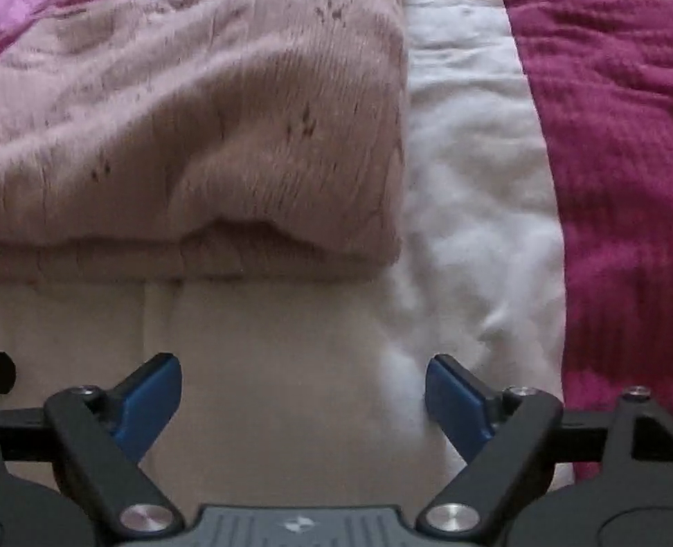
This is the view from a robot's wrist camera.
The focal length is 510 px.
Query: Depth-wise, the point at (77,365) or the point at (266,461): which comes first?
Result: the point at (266,461)
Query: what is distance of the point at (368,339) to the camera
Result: about 18.3 cm
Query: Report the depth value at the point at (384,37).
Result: about 17.6 cm
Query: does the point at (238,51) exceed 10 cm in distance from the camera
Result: yes
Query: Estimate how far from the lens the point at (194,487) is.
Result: about 16.8 cm
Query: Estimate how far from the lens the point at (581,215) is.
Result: about 18.6 cm
